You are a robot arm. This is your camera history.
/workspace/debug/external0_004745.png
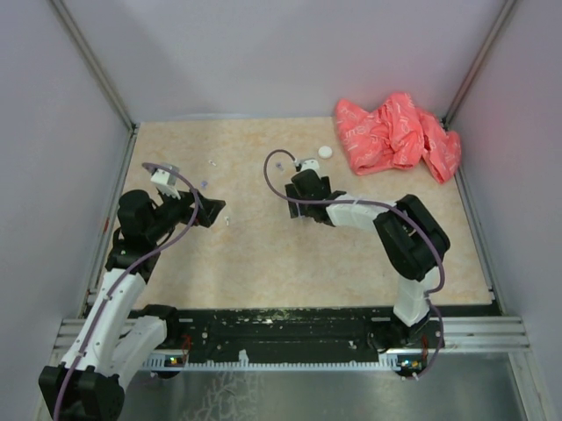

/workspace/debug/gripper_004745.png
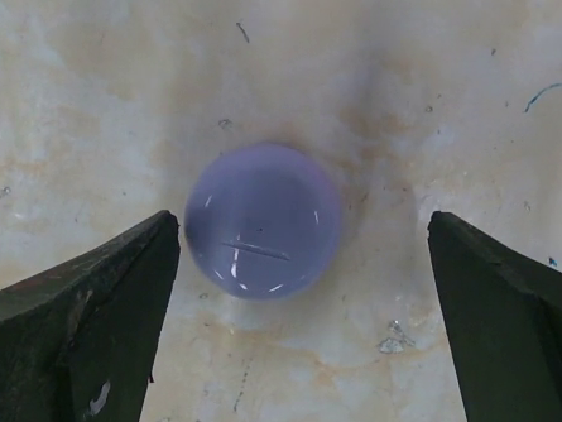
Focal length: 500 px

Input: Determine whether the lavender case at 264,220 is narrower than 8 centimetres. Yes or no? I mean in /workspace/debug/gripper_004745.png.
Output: yes
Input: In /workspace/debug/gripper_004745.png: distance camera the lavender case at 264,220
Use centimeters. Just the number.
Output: 14.7
